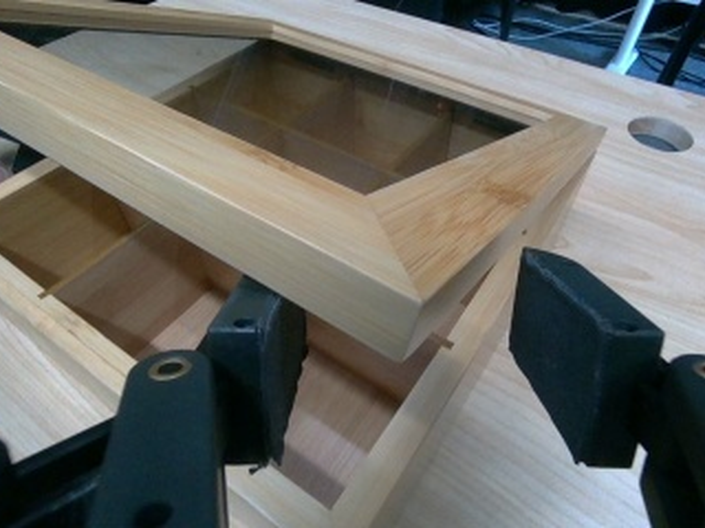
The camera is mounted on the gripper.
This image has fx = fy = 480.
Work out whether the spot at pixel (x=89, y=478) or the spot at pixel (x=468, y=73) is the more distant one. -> spot at pixel (x=468, y=73)
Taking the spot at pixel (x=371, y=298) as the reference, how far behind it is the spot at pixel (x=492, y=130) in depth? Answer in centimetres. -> 18.9
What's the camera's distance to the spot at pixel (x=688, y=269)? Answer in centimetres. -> 28.8
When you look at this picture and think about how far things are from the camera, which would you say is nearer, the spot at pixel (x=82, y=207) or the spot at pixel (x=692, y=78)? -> spot at pixel (x=82, y=207)
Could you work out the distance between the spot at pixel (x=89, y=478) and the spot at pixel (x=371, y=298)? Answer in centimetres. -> 4.7
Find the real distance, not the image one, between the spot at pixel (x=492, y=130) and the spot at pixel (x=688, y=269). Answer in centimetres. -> 15.2
